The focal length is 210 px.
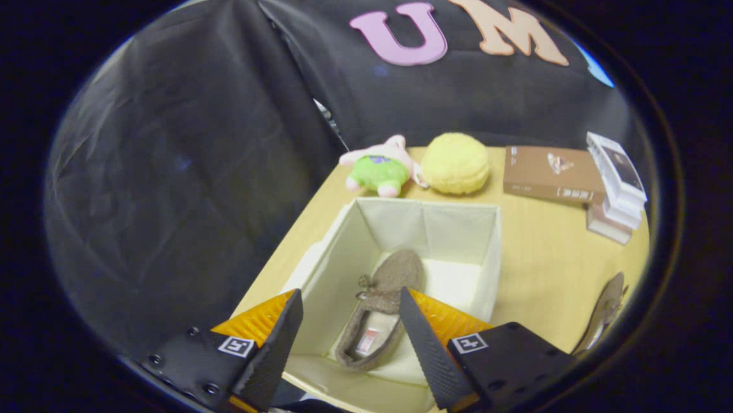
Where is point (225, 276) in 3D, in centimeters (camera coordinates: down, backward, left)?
(23.1, -47.6, 40.6)

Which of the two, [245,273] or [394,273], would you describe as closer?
[394,273]

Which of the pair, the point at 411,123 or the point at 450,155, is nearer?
the point at 450,155

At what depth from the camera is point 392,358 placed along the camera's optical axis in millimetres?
226

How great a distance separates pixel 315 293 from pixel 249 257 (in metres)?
0.44

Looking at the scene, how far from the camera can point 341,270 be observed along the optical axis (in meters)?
0.27

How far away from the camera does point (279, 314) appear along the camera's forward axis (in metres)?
0.10

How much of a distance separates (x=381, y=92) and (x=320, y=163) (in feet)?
1.33

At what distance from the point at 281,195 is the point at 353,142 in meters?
0.45

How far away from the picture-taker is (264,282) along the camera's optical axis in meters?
0.48

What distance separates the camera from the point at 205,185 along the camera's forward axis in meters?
0.43

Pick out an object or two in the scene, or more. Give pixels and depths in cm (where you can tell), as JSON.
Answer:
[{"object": "cream fabric storage box", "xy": [460, 225], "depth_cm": 23.8}, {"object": "yellow fluffy ball", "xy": [455, 163], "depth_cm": 39.2}, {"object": "brown book", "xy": [551, 174]}]

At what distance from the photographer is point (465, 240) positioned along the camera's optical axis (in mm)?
257

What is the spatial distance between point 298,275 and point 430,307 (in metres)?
0.42

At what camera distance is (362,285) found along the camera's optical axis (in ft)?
1.03

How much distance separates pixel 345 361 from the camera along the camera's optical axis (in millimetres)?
211

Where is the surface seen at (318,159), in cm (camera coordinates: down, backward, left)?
(-21.7, -80.7, 18.9)

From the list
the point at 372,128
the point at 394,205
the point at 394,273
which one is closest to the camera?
the point at 394,205
